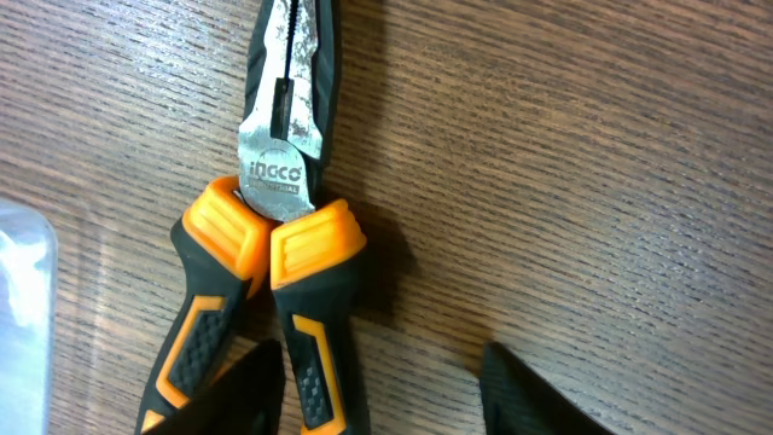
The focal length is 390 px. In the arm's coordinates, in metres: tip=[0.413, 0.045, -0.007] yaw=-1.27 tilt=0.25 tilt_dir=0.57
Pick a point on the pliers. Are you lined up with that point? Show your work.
Pliers: at (254, 233)
Where the gripper would land: (383, 348)
Error right in the image ≈ -0.025 m
Error up in the image ≈ 0.033 m
Image right, in the arm's axes = (cos(yaw), sin(yaw)) = (cos(-1.27), sin(-1.27)) = (0.296, -0.955)
Image up, in the arm's axes = (-sin(yaw), cos(yaw)) = (0.955, 0.296)
Move = error right × image right + error up × image up = -0.025 × (0.296, -0.955) + 0.033 × (0.955, 0.296) = (0.024, 0.034) m
Target = tip + move = (0.413, 0.045) + (0.024, 0.034) = (0.437, 0.079) m
Length of the move = √(0.024² + 0.034²) = 0.042 m
Lined up (within 0.02 m)? 0.042 ≥ 0.02, so no
